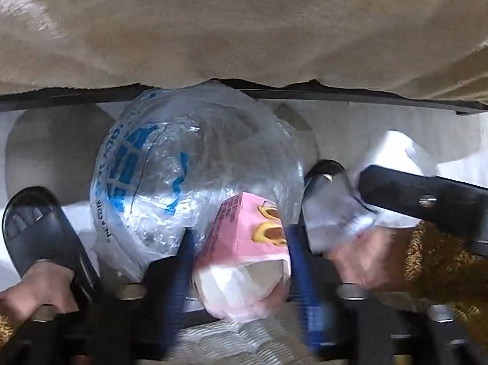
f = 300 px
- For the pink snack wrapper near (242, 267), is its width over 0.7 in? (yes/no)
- yes
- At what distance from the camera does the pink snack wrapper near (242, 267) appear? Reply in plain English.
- In this image, the depth of the pink snack wrapper near (242, 267) is roughly 95 mm.
